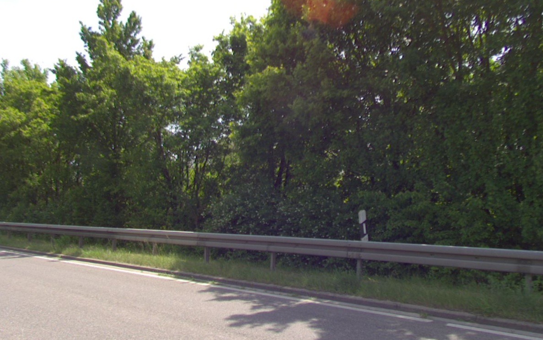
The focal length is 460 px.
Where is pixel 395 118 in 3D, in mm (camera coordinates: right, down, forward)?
(2752, -1094, 10364)

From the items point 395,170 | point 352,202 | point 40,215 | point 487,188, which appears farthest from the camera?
point 40,215

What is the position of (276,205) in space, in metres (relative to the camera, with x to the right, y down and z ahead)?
(0.13, 0.97, 12.52)

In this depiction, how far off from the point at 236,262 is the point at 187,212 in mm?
3630

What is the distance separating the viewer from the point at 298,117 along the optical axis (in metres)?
11.5

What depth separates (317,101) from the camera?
1082 centimetres

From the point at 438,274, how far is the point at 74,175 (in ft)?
57.3

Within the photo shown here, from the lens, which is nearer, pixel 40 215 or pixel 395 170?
pixel 395 170

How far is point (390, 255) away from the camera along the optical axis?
7.59m

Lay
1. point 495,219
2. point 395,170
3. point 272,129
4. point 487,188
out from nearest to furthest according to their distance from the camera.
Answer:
point 495,219 < point 487,188 < point 395,170 < point 272,129

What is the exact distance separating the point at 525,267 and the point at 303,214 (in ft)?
18.7

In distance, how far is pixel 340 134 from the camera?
12.7 meters

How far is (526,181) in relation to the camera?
9330 millimetres

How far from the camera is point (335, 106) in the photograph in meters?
10.9

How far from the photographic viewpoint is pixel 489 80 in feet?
29.6

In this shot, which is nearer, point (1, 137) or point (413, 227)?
point (413, 227)

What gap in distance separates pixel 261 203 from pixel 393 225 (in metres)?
4.38

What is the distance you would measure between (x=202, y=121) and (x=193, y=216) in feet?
10.1

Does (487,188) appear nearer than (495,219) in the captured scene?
No

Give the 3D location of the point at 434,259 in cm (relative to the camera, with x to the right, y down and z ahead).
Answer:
(255, 137, 715)

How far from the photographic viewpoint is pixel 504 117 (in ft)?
29.2

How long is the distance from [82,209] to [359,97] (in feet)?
46.0

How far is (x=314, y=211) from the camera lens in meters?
10.9
